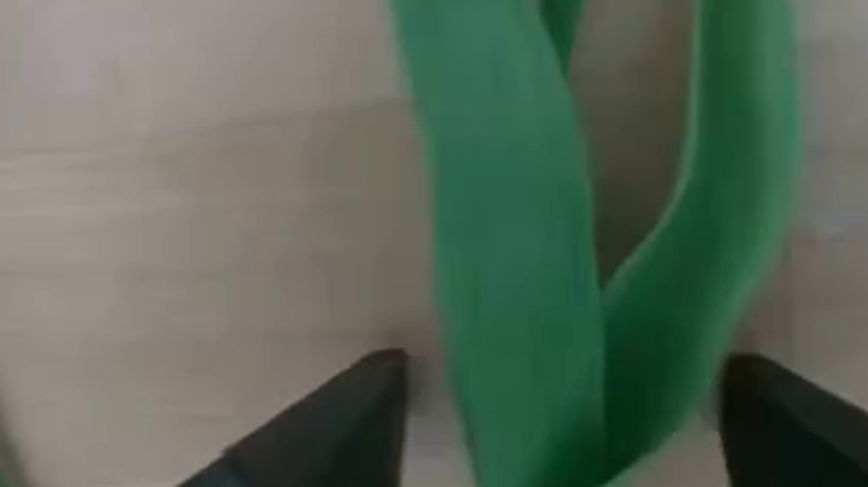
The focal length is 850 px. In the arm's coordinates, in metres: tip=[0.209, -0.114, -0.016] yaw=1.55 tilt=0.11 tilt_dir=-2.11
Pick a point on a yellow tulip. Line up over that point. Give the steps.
Yellow tulip: pixel (553, 259)
Where the gripper would land: (572, 381)
Gap right in the picture ≈ -0.002 m
Gap up in the picture ≈ 0.022 m
Picture right, in the arm's axes = (cos(yaw), sin(yaw)) = (cos(1.55), sin(1.55)) = (0.021, 1.000)
Picture up, in the arm's axes = (-sin(yaw), cos(yaw)) = (-1.000, 0.021)
Move = gap right * picture right + gap up * picture up = -0.002 * (0.021, 1.000) + 0.022 * (-1.000, 0.021) = (-0.022, -0.002) m
New position = tip + move = (0.209, -0.114) + (-0.022, -0.002) = (0.187, -0.116) m
Distance to move = sqrt((-0.022)^2 + (-0.002)^2) = 0.022 m
Lined up before moving (within 0.02 m)? 0.022 >= 0.02, so no
